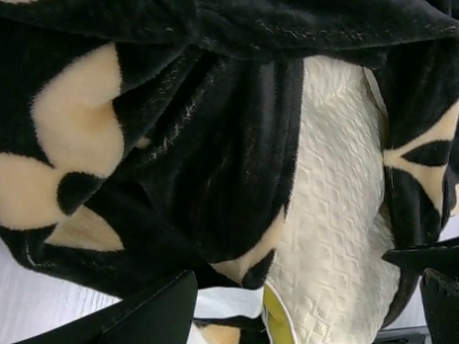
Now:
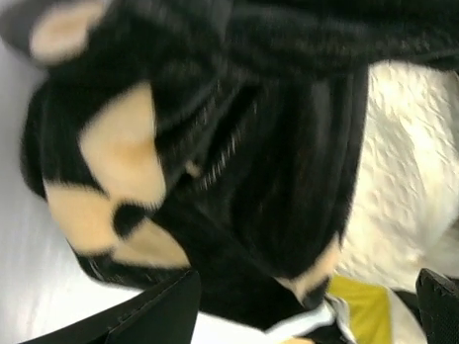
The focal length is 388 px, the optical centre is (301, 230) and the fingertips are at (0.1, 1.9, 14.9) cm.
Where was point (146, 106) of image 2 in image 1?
[112, 67]
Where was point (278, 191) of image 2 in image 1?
[227, 164]
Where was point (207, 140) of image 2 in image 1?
[163, 110]
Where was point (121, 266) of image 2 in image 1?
[54, 249]
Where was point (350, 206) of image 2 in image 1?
[292, 181]
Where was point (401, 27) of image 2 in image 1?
[339, 18]
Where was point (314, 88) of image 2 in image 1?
[262, 69]
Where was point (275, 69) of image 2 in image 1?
[239, 42]
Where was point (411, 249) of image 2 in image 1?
[335, 226]
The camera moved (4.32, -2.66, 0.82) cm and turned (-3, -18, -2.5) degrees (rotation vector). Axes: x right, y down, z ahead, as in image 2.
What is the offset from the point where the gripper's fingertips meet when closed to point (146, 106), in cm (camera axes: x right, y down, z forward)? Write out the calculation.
In image 1: (112, 67)
Lens distortion: small
Corrected for the turn = (112, 67) rotated by (3, 18, 2.5) degrees = (251, 54)
Parallax in x = 251 - 146 = 105 px
Pixels from centre = 251 - 301 = -50 px
Depth = (focal length * move right - pixels from centre * move ahead) / parallax = (388 * 4.32 - (-50) * 0.82) / 105 = (1676.16 - (-41)) / 105 = 1717.16 / 105 = 16.4 cm
Right of the camera = (x - centre x) * depth / focal length = (146 - 301) * 16.4 / 388 = -6.6 cm
Down from the camera = (y - centre y) * depth / focal length = (106 - 230) * 16.4 / 388 = -5.2 cm
Offset = (right, down, depth) - fingertips = (-6.6, -5.2, 16.4) - (0.1, 1.9, 14.9) = (-6.7, -7.1, 1.5) cm
Between the fingers? no
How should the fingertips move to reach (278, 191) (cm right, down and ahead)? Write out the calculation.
In image 1: (227, 164)
Lens distortion: small
Corrected for the turn = (227, 164) rotated by (3, 18, 2.5) degrees = (353, 143)
Parallax in x = 353 - 278 = 75 px
Pixels from centre = 353 - 301 = 52 px
Depth = (focal length * move right - pixels from centre * move ahead) / parallax = (388 * 4.32 - 52 * 0.82) / 75 = (1676.16 - 42.64) / 75 = 1633.52 / 75 = 21.8 cm
Right of the camera = (x - centre x) * depth / focal length = (278 - 301) * 21.8 / 388 = -1.3 cm
Down from the camera = (y - centre y) * depth / focal length = (191 - 230) * 21.8 / 388 = -2.2 cm
Offset = (right, down, depth) - fingertips = (-1.3, -2.2, 21.8) - (0.1, 1.9, 14.9) = (-1.4, -4.1, 6.9) cm
Between the fingers? no
